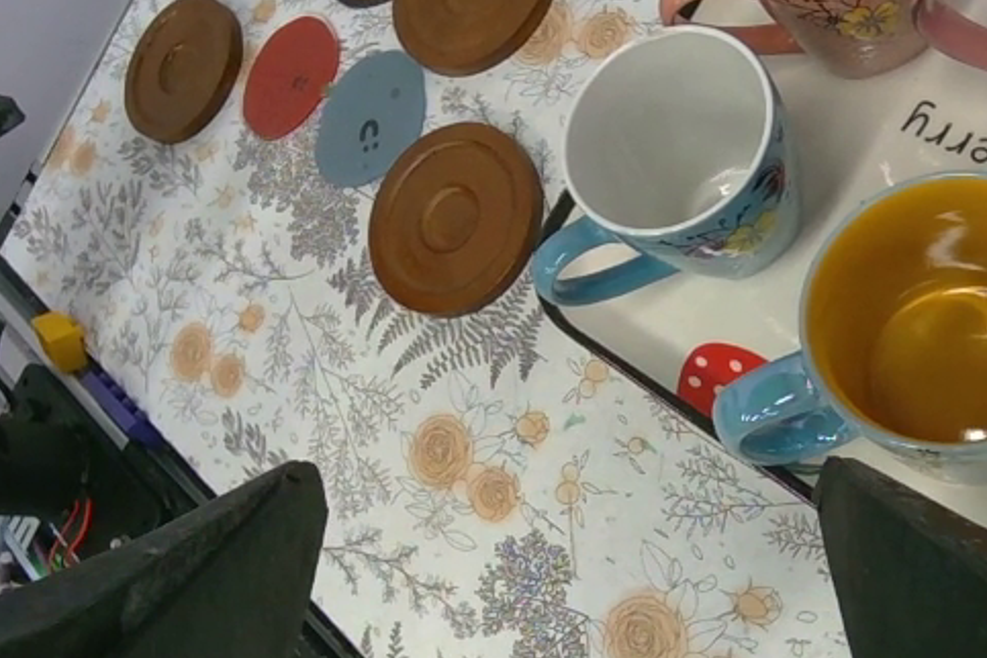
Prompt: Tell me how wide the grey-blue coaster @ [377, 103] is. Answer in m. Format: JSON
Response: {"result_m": 0.089}

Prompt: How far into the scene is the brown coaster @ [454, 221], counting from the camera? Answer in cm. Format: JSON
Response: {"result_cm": 48.7}

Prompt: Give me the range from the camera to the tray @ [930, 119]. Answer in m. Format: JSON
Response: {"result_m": 0.381}

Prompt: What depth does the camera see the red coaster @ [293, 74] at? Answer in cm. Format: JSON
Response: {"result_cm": 58.0}

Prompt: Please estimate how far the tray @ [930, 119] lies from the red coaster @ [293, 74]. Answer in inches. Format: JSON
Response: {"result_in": 15.9}

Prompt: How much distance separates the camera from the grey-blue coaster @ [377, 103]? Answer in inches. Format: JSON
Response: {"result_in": 21.2}

